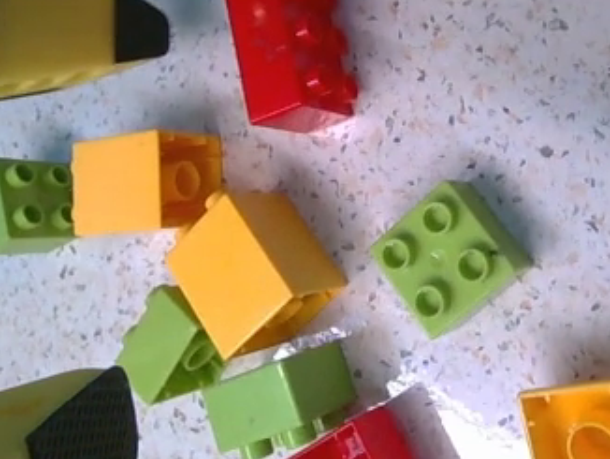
> If someone viewed this photo upside down, would the green brick at pixel (448,257) look higher than the light green lego at pixel (294,398) to them?
No
> Working right-to-left across the frame, which of the light green lego at pixel (294,398) and the green brick at pixel (448,257) gets handled last, the green brick at pixel (448,257) or the light green lego at pixel (294,398)?
The light green lego
> Which is horizontally closer to the left edge of the image, the green brick at pixel (448,257) or the light green lego at pixel (294,398)?
The light green lego
